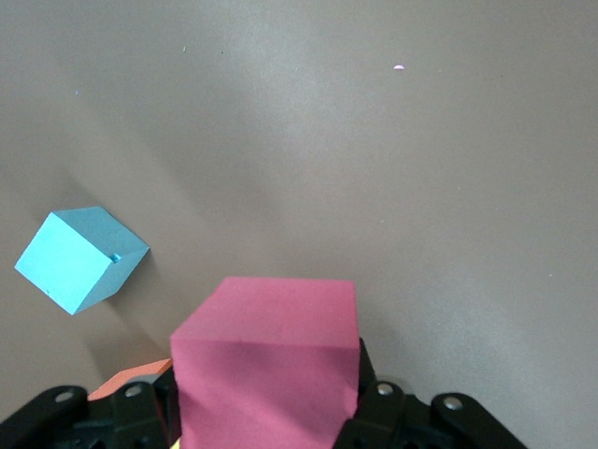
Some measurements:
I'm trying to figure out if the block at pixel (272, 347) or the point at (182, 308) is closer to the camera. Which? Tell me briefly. Should be the block at pixel (272, 347).
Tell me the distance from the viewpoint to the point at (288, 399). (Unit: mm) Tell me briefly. Somewhere near 114 mm.
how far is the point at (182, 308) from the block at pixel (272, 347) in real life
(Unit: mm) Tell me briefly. Best guess: 253 mm.
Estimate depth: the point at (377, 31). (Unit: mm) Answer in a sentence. The depth is 291 mm.
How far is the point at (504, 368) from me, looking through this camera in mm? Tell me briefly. Depth: 315 mm.
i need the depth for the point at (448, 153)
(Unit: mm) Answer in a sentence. It's about 297 mm away.
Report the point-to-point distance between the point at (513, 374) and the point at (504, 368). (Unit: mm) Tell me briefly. 10 mm
